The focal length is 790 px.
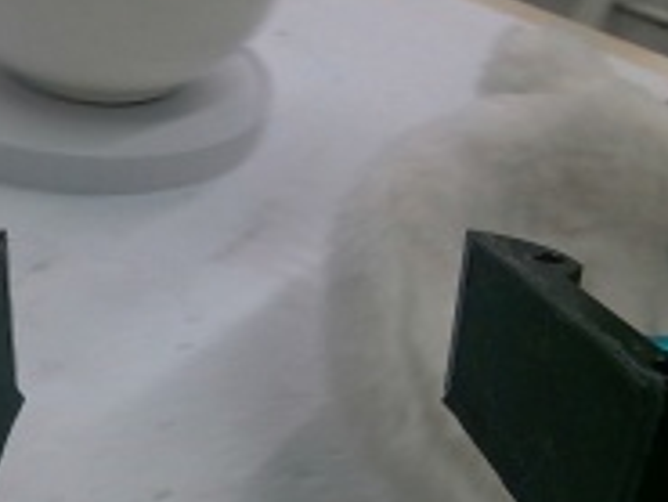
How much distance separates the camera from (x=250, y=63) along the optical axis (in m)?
0.358

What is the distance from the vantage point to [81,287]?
22.5 cm

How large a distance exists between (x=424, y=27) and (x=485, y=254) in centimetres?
42.7

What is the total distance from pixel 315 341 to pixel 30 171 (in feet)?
0.366

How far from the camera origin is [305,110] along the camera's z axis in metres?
0.366

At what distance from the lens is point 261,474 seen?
191mm

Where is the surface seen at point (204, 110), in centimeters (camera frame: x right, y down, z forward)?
(-5.2, -5.6, 30.9)

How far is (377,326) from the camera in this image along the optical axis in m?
0.171

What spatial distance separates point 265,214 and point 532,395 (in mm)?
199

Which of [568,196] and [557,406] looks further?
[568,196]

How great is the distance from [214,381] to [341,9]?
0.340 metres

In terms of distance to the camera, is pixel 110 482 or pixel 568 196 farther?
pixel 568 196

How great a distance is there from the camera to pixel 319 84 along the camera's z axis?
15.48 inches

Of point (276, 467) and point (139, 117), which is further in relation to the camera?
point (139, 117)

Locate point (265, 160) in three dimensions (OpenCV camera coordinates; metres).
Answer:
(-0.028, -0.036, 0.319)

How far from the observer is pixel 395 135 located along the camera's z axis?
370mm

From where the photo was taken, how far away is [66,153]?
255 mm

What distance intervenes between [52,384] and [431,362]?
3.70 inches

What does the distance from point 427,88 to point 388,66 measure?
0.086 feet

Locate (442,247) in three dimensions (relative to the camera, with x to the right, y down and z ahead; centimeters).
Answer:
(2.4, -0.1, 19.3)

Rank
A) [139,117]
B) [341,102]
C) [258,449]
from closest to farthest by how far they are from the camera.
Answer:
1. [258,449]
2. [139,117]
3. [341,102]

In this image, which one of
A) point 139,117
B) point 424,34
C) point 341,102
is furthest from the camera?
point 424,34

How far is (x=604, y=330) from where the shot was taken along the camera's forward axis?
0.087m
